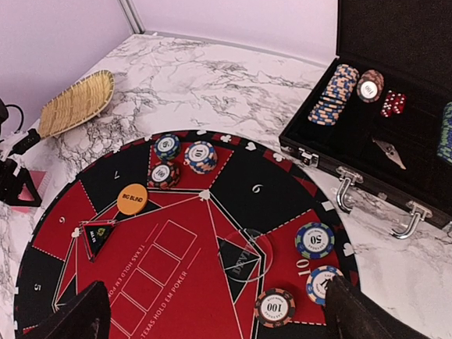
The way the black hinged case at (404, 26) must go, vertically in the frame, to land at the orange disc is down.
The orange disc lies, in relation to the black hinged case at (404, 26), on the left side of it in the image.
